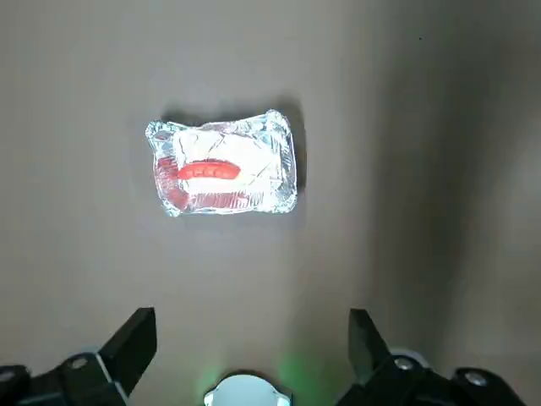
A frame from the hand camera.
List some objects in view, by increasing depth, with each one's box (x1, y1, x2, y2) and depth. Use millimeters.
1. aluminum foil tray: [145, 110, 297, 217], 536 mm
2. red sausage: [178, 160, 240, 180], 536 mm

